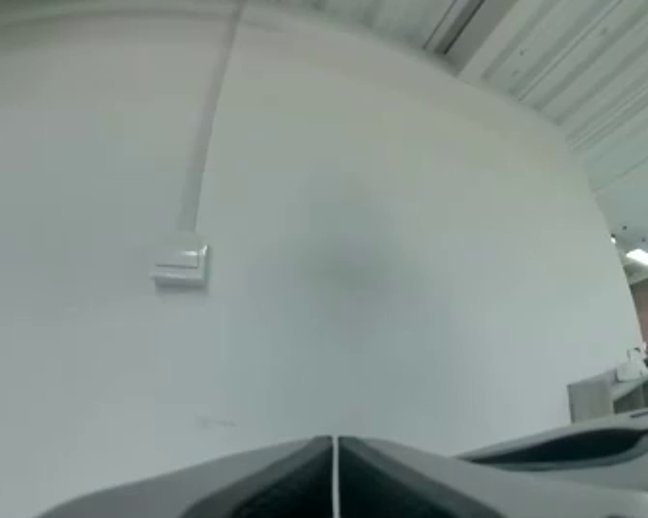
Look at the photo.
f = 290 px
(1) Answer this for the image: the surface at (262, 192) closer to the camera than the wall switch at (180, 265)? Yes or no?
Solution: no
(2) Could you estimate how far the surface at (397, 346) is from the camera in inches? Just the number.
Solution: 21.5
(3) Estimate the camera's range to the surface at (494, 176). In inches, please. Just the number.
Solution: 37.7
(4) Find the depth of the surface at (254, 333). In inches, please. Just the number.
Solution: 18.7
